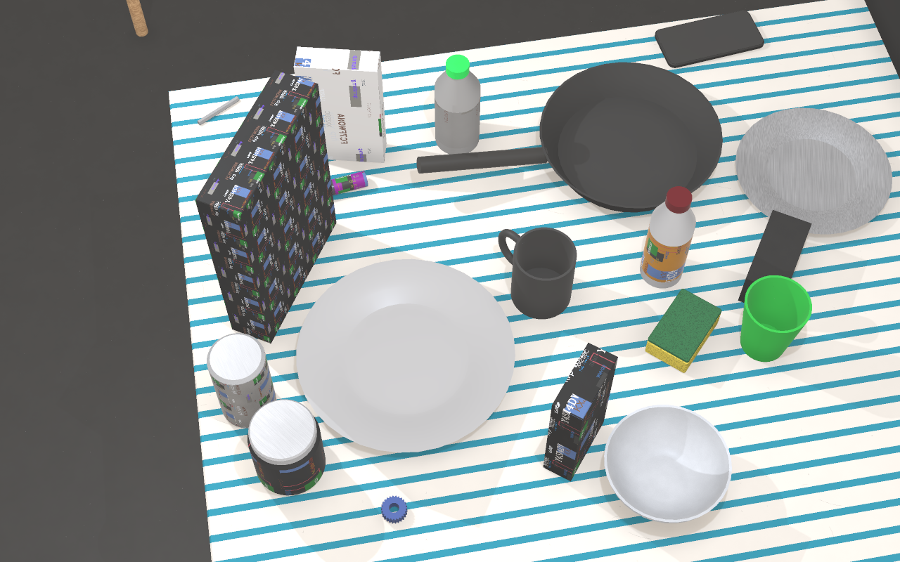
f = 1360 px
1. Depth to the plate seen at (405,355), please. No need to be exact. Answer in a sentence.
The plate seen at (405,355) sits 5 feet from the camera.
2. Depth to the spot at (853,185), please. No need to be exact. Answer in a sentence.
The spot at (853,185) sits 6 feet from the camera.
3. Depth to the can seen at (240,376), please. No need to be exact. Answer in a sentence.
The can seen at (240,376) sits 5 feet from the camera.
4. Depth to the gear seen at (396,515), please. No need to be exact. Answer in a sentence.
The gear seen at (396,515) sits 5 feet from the camera.
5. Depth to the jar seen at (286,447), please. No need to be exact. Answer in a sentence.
The jar seen at (286,447) sits 5 feet from the camera.
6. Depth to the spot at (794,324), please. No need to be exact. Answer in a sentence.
The spot at (794,324) sits 5 feet from the camera.
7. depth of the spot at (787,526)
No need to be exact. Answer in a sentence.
Along the camera's viewing axis, the spot at (787,526) is 5 feet out.
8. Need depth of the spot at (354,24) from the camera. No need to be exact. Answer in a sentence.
From where the picture was taken, the spot at (354,24) is about 10 feet away.
